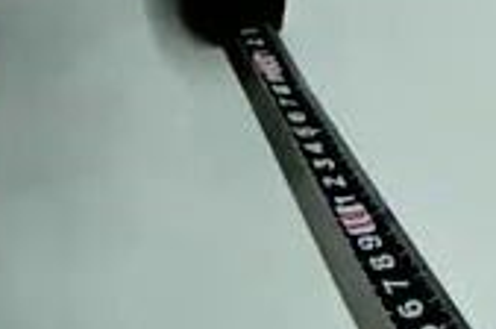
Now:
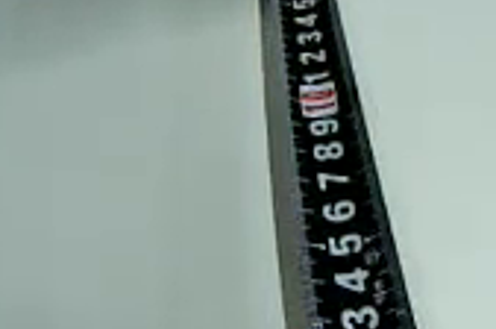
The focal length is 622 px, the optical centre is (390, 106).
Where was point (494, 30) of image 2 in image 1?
[435, 76]
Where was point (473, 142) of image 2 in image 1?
[448, 168]
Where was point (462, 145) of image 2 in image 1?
[440, 172]
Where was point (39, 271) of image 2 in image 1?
out of view
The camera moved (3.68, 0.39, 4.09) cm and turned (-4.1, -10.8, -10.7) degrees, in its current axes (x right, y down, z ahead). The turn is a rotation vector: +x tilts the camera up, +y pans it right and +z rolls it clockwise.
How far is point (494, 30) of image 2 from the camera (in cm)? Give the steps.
In image 1: (435, 76)
Lens distortion: small
With the camera's turn undone = (435, 76) rotated by (4.1, 10.8, 10.7) degrees = (565, 50)
Parallax in x = 565 - 494 = 71 px
Pixels from centre = 565 - 390 = 175 px
Depth = (focal length * move right - pixels from centre * move ahead) / parallax = (622 * 3.68 - 175 * 4.09) / 71 = (2288.96 - 715.75) / 71 = 1573.21 / 71 = 22.2 cm
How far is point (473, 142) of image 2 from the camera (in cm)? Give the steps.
In image 1: (448, 168)
Lens distortion: small
With the camera's turn undone = (448, 168) rotated by (4.1, 10.8, 10.7) degrees = (560, 146)
Parallax in x = 560 - 473 = 87 px
Pixels from centre = 560 - 390 = 170 px
Depth = (focal length * move right - pixels from centre * move ahead) / parallax = (622 * 3.68 - 170 * 4.09) / 87 = (2288.96 - 695.3) / 87 = 1593.66 / 87 = 18.3 cm
